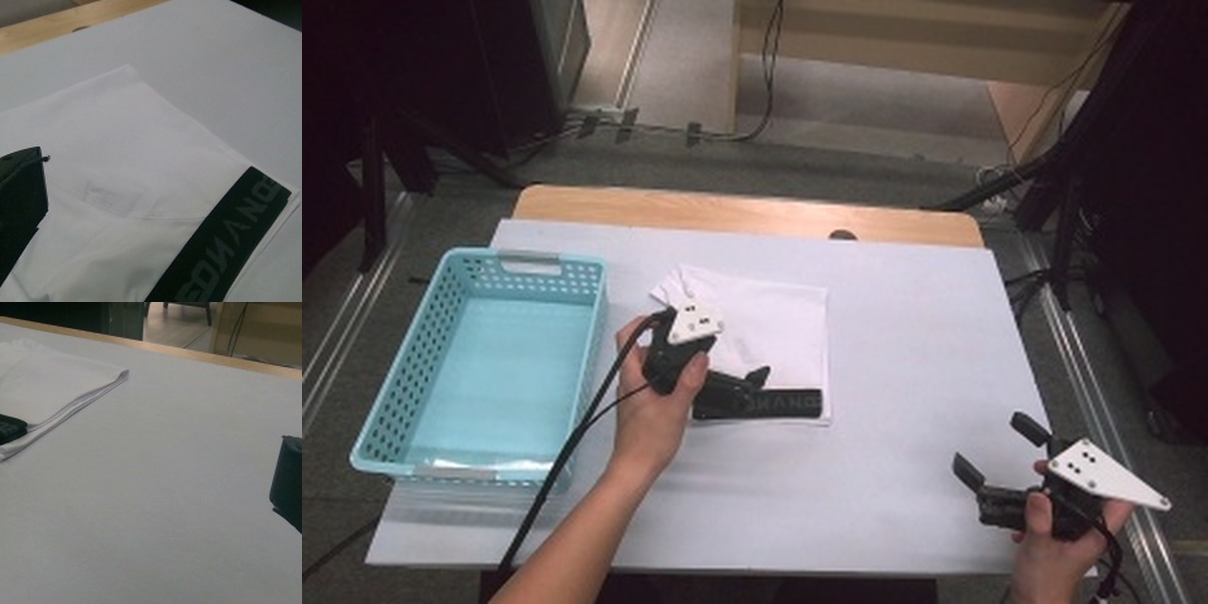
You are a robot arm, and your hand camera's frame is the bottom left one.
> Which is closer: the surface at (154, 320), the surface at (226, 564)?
The surface at (226, 564).
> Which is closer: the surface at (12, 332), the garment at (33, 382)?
The garment at (33, 382).
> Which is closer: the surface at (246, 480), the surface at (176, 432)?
The surface at (246, 480).
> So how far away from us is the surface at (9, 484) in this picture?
21.4 cm.
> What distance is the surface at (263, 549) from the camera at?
19.1 cm.
